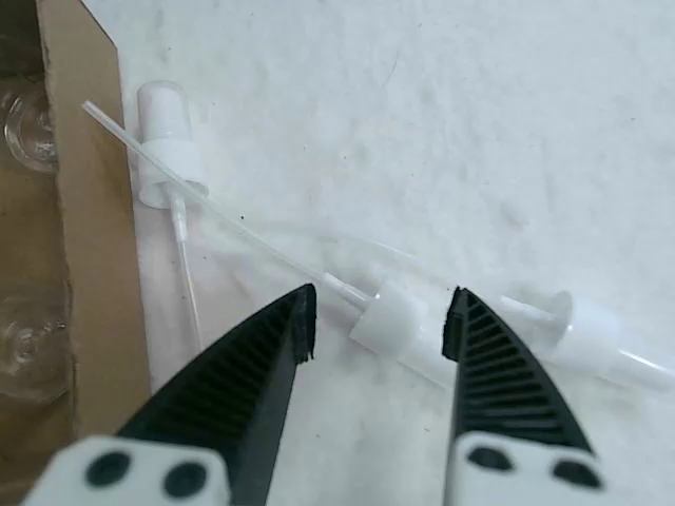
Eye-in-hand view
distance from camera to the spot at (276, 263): 7.0 inches
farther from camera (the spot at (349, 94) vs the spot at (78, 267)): the spot at (349, 94)
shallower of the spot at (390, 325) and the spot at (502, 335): the spot at (502, 335)
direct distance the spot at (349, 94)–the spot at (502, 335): 4.8 inches
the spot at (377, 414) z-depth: 6.4 inches
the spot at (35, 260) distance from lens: 6.9 inches
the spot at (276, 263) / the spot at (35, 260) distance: 3.5 inches
